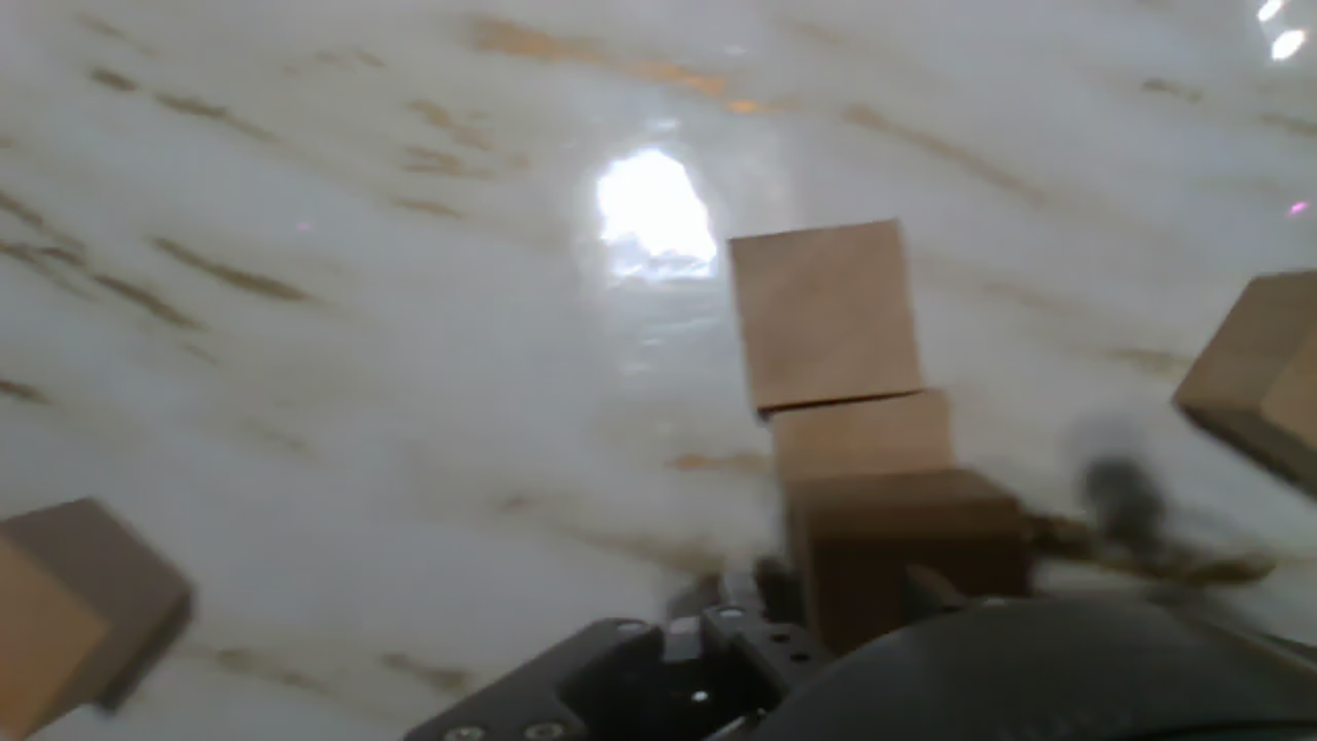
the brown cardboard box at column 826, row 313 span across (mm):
56
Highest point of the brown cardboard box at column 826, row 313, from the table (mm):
61
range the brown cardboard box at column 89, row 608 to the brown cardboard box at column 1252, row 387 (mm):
412
